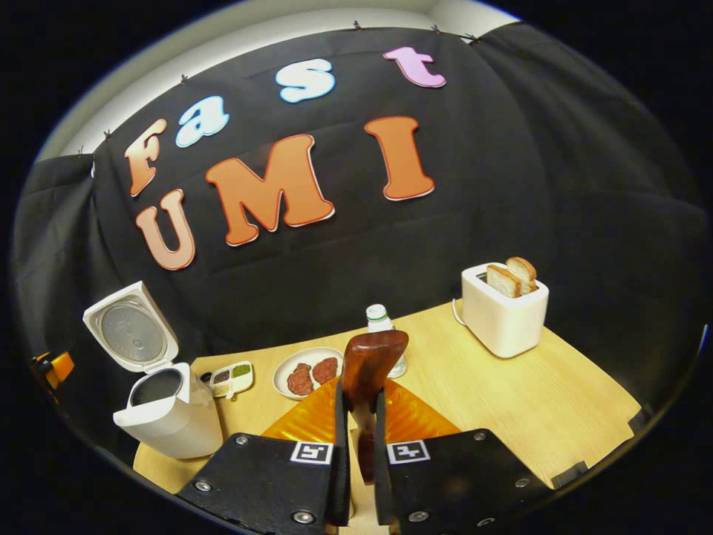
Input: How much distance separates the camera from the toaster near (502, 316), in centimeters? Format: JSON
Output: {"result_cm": 38}
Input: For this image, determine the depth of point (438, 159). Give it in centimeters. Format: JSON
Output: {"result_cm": 65}
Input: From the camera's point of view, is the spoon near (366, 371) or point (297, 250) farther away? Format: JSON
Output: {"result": "point (297, 250)"}
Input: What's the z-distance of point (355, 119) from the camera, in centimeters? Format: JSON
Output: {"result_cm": 61}
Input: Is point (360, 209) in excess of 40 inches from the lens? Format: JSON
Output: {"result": false}
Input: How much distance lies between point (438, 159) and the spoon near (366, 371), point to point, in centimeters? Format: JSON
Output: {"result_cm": 75}
